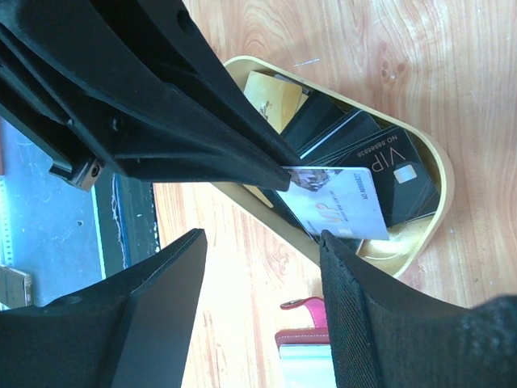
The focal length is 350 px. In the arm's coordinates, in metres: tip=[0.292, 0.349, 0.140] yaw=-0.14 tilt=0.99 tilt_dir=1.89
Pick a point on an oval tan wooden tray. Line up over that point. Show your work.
Oval tan wooden tray: pixel (391, 254)
Spot straight below the gripper: (329, 223)
Offset right in the image ≈ 0.025 m
Offset up in the image ≈ -0.022 m
Image right, in the arm's axes = (cos(yaw), sin(yaw)) = (cos(-0.14), sin(-0.14)) = (0.990, -0.140)
Image up, in the arm's axes = (-sin(yaw), cos(yaw)) = (0.140, 0.990)
Move = offset right × image right + offset up × image up = 0.025 × (0.990, -0.140) + (-0.022) × (0.140, 0.990) = (0.022, -0.025) m
Goal = tip + move = (0.292, 0.349) + (0.022, -0.025) = (0.314, 0.324) m
Length of the move = √(0.022² + (-0.025)²) = 0.033 m
Lined up to begin with (within 0.02 m)? 0.033 ≥ 0.02, so no
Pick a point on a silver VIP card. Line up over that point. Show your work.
Silver VIP card: pixel (329, 198)
Spot straight below the gripper: (329, 223)
Offset right in the image ≈ 0.009 m
Offset up in the image ≈ 0.015 m
Image right, in the arm's axes = (cos(yaw), sin(yaw)) = (cos(-0.14), sin(-0.14)) = (0.990, -0.140)
Image up, in the arm's axes = (-sin(yaw), cos(yaw)) = (0.140, 0.990)
Move = offset right × image right + offset up × image up = 0.009 × (0.990, -0.140) + 0.015 × (0.140, 0.990) = (0.011, 0.014) m
Goal = tip + move = (0.292, 0.349) + (0.011, 0.014) = (0.303, 0.363) m
Length of the move = √(0.011² + 0.014²) = 0.018 m
Lined up to begin with (within 0.02 m)? 0.018 < 0.02, so yes
